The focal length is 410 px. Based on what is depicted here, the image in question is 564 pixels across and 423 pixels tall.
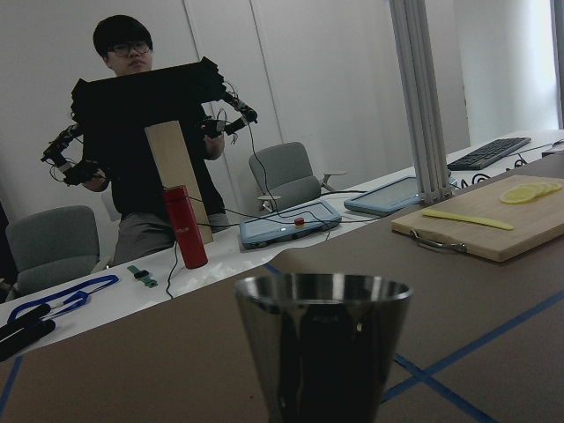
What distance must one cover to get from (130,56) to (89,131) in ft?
1.466

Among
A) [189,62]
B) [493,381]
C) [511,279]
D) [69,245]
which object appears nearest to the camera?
[493,381]

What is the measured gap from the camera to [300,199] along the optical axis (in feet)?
8.355

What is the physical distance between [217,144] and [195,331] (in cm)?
120.8

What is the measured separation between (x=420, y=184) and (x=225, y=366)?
0.564m

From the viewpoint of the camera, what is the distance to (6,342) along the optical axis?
0.816 metres

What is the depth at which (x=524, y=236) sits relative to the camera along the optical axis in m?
0.570

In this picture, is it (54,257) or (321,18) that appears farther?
(321,18)

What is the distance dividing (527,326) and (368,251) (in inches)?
11.68

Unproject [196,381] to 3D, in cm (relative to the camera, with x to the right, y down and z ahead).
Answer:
(-9.4, 18.5, 45.2)

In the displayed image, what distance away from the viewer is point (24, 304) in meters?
1.102

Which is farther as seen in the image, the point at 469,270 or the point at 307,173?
the point at 307,173

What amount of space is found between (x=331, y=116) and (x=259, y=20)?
0.802 metres

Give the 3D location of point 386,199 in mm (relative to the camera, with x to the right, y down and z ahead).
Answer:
(314, -43, 1241)

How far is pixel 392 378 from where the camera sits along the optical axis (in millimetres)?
385

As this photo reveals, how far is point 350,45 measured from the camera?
292.7 centimetres

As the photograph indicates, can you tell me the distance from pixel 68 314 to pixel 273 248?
0.536m

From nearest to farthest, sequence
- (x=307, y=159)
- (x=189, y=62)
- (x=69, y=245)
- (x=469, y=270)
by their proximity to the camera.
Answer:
1. (x=469, y=270)
2. (x=69, y=245)
3. (x=189, y=62)
4. (x=307, y=159)

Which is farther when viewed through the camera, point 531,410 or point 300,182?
point 300,182

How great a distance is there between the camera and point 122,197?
1.609 metres

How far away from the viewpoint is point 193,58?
8.099ft

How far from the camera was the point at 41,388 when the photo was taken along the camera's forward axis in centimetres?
50.9

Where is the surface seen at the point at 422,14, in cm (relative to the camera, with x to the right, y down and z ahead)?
(26.3, -37.4, 76.8)
